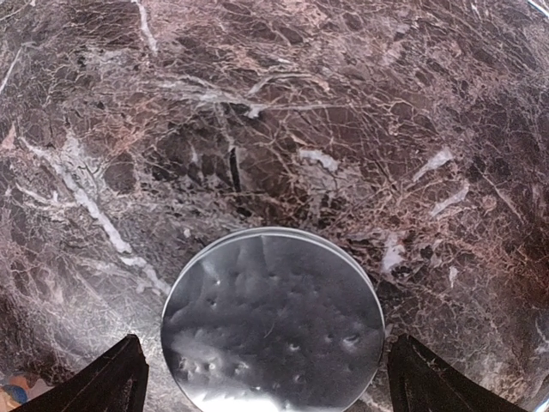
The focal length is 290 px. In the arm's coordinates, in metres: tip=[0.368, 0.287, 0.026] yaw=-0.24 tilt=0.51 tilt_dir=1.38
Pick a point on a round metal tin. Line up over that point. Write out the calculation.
Round metal tin: at (273, 328)
Spot straight below the gripper: (267, 355)
Gap right in the image ≈ 0.002 m
Gap up in the image ≈ 0.012 m
Image right, in the arm's axes = (cos(yaw), sin(yaw)) = (cos(-0.24), sin(-0.24)) = (0.971, -0.238)
Image up, in the arm's axes = (-sin(yaw), cos(yaw)) = (0.238, 0.971)
Move = gap right × image right + gap up × image up = 0.002 × (0.971, -0.238) + 0.012 × (0.238, 0.971) = (0.005, 0.011) m
Target = tip + move = (0.368, 0.287) + (0.005, 0.011) = (0.373, 0.298) m
Distance to move = √(0.005² + 0.011²) = 0.012 m
Lined up already (within 0.02 m)? 0.012 < 0.02, so yes
